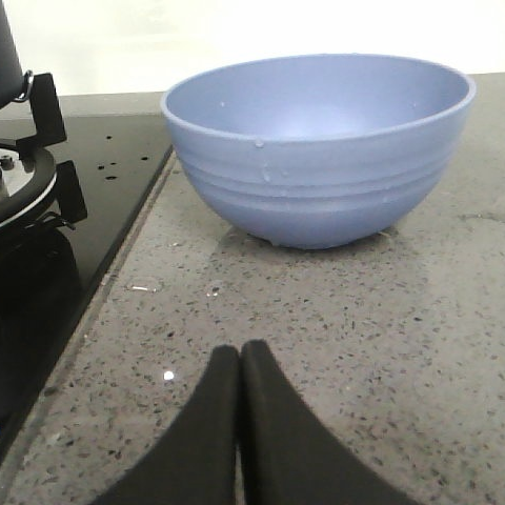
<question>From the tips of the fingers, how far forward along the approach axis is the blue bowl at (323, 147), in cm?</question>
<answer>9.1cm</answer>
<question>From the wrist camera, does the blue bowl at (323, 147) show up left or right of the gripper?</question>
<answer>right</answer>
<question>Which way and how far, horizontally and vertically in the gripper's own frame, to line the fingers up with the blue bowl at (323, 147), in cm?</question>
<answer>right 3.0cm / up 3.7cm</answer>
